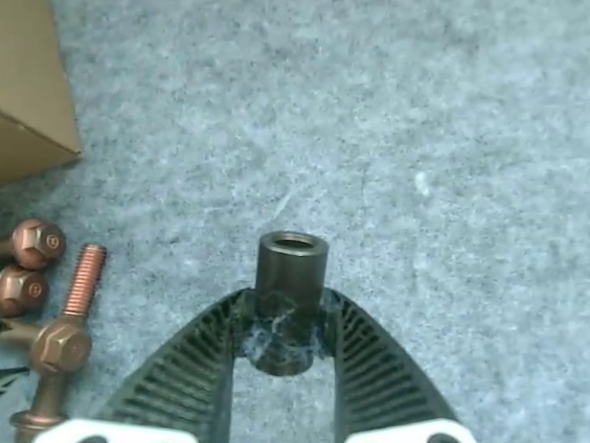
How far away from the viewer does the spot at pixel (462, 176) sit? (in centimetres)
approx. 16.3 cm

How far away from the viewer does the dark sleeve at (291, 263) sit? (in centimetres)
approx. 10.5 cm

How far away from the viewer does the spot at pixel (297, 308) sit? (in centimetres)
approx. 10.8 cm

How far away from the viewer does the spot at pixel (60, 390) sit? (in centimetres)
approx. 16.5 cm

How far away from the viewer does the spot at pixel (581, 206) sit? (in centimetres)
approx. 15.5 cm

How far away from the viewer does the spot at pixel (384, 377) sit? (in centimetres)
approx. 9.1 cm

